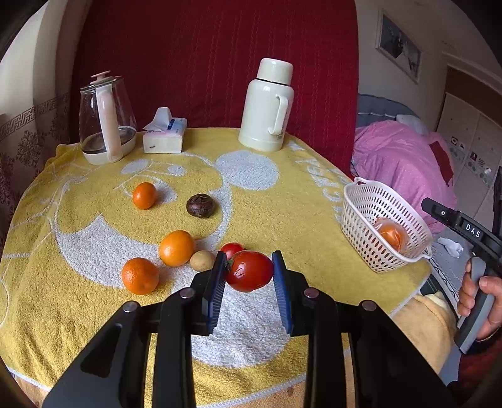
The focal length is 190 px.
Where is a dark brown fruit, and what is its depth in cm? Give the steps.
Location: (201, 206)
Opposite edges: (187, 201), (214, 209)
Span in the image = √((214 − 187)² + (209 − 201)²) = 28 px
Actual span ≈ 4.0 cm
Depth = focal length × actual span ÷ span in the image = 190 × 4.0 ÷ 28 = 27.1 cm
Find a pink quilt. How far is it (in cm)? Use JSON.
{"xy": [391, 155], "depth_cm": 97.8}
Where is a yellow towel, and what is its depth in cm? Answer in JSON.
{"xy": [89, 243], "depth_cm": 19.5}
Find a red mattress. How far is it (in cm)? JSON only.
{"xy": [189, 57], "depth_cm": 68.6}
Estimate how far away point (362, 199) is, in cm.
31.4
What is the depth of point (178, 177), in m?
0.33
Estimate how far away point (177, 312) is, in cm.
6.4
